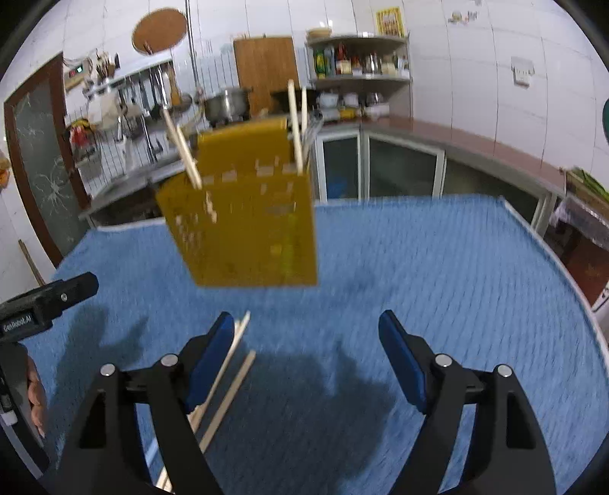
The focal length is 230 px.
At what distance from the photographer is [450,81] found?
970 millimetres

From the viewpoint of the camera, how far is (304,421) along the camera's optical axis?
0.142 m

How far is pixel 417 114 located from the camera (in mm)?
1339

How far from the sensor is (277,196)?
19.1 centimetres

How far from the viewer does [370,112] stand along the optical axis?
137.6 centimetres

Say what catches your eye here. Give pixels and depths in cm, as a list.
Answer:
- towel [437,266]: 25.4 cm

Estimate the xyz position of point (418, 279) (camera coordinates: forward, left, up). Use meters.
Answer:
(0.243, -0.128, -0.033)

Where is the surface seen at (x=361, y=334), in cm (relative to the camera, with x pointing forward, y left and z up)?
(19.9, -5.1, -7.6)

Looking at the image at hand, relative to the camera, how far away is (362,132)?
3.858 feet

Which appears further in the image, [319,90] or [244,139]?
[319,90]

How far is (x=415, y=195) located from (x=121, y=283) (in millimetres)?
1216

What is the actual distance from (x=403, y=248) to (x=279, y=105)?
1.267 meters

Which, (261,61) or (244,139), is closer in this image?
(244,139)

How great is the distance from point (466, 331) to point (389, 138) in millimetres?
1098

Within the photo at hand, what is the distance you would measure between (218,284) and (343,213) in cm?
22.0

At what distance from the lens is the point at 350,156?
4.140ft

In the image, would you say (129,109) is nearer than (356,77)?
Yes

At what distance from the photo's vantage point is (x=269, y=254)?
0.229 metres
